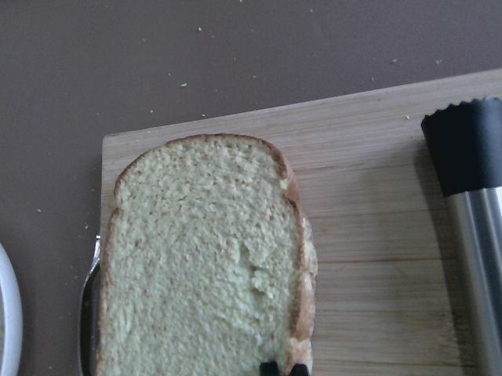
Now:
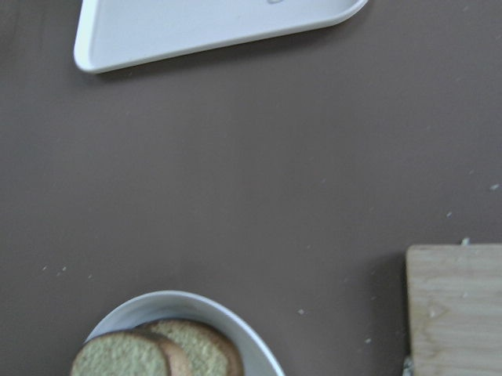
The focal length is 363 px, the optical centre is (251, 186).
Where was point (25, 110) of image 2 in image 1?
out of view
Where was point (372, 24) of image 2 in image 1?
out of view
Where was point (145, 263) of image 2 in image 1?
out of view
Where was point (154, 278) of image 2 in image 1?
out of view
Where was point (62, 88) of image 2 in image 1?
out of view
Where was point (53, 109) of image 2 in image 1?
out of view
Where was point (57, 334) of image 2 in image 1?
out of view
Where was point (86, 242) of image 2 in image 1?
out of view
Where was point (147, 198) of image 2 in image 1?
out of view
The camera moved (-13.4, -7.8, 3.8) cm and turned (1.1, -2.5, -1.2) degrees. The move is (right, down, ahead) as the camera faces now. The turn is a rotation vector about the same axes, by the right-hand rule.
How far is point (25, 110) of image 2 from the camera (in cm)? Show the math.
Match in image 1: out of view, so can't triangulate
Depth by eye ≈ 40.0 cm
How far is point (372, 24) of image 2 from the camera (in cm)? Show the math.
Match in image 1: out of view, so can't triangulate
Depth by eye ≈ 26.4 cm
